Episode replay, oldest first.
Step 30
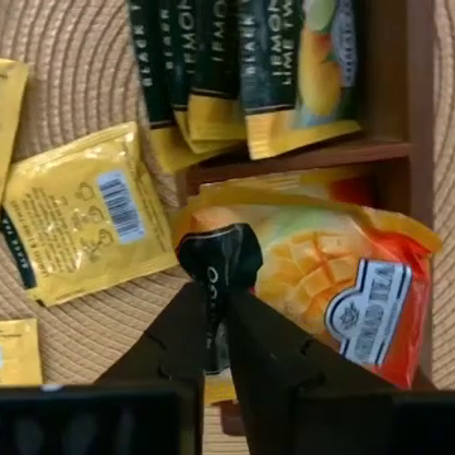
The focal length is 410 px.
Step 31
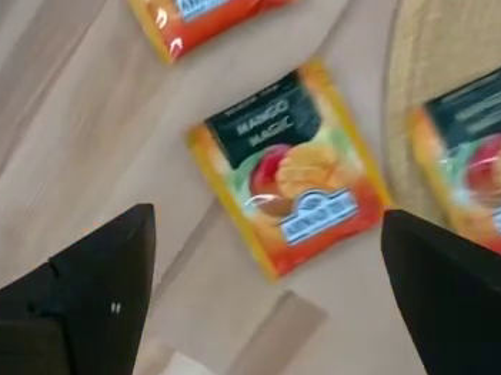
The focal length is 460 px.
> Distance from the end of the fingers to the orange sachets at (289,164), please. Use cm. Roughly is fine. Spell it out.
nine centimetres
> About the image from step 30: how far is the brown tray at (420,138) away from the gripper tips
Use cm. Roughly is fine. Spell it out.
eight centimetres
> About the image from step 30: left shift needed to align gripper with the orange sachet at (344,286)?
no
